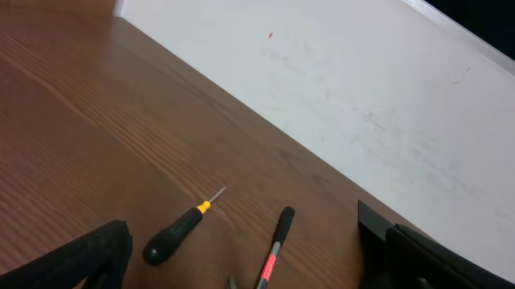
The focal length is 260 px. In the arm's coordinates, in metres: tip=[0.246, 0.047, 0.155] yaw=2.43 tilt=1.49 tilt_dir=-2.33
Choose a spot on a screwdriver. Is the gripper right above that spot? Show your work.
Screwdriver: pixel (163, 244)
Going straight down, the gripper lands: below the image
Error right in the image ≈ -0.012 m
Error up in the image ≈ 0.094 m
Image right, in the arm's axes = (cos(yaw), sin(yaw)) = (cos(2.43), sin(2.43)) = (-0.757, 0.653)
Image up, in the arm's axes = (-sin(yaw), cos(yaw)) = (-0.653, -0.757)
Move = error right * image right + error up * image up = -0.012 * (-0.757, 0.653) + 0.094 * (-0.653, -0.757) = (-0.052, -0.079) m
Goal = tip + move = (0.246, 0.047) + (-0.052, -0.079) = (0.194, -0.032) m
Distance to move = sqrt((-0.052)^2 + (-0.079)^2) = 0.095 m
Lined up (within 0.02 m)? 0.095 >= 0.02, so no
